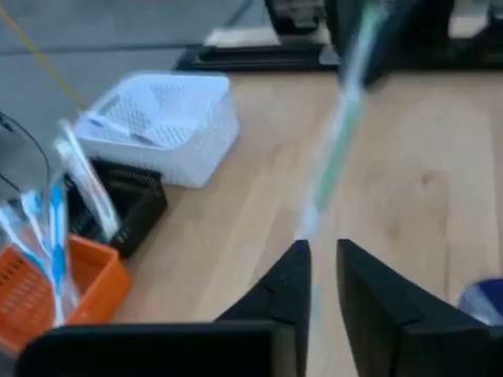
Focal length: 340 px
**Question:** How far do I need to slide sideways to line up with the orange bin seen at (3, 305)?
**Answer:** 33 cm to the left

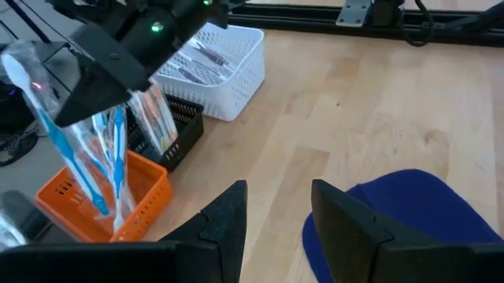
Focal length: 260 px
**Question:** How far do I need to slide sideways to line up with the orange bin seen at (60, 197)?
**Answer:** 28 cm to the left

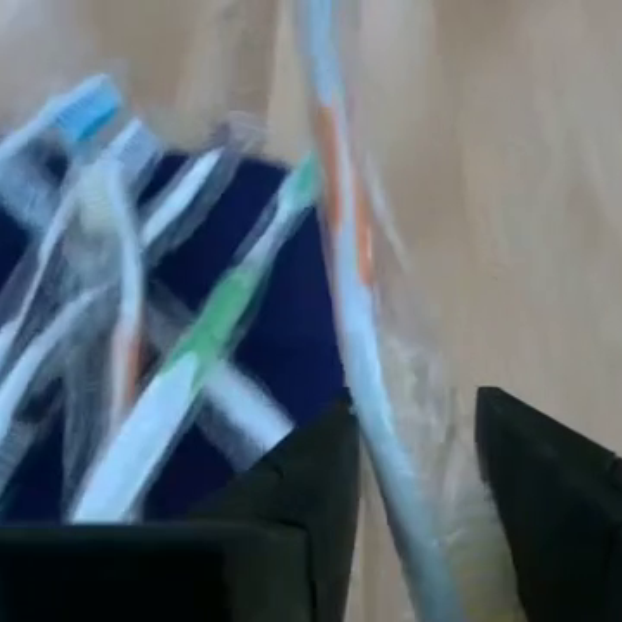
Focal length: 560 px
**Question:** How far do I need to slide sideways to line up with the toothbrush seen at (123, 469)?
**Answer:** 8 cm to the left

